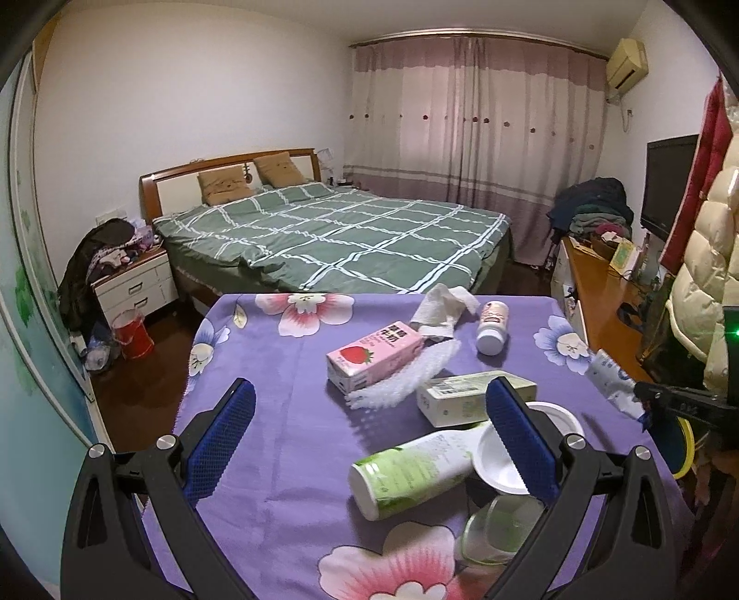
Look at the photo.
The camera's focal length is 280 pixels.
Could you figure out which of the point at 407,475 and the point at 389,372 is farther away?
Options: the point at 389,372 | the point at 407,475

the point at 389,372

Could you figure out which of the point at 521,393 and the point at 585,176 is farther away?
Options: the point at 521,393 | the point at 585,176

the point at 585,176

Could you figure out which of the point at 455,373 and the point at 411,61 is farther away?
Options: the point at 455,373 | the point at 411,61

the point at 411,61

Camera-to-point at 205,252 range?
Options: 248.7 centimeters | 131.8 centimeters

131.8 centimeters

Next, the distance between the point at 389,372 and the point at 411,61.
Options: 356.6 centimeters | 48.0 centimeters | 93.6 centimeters | 182.7 centimeters

356.6 centimeters

If you stretched a string from the point at 407,475 straight to the point at 585,176, how long would it be?
Options: 325.6 centimeters | 182.7 centimeters

325.6 centimeters

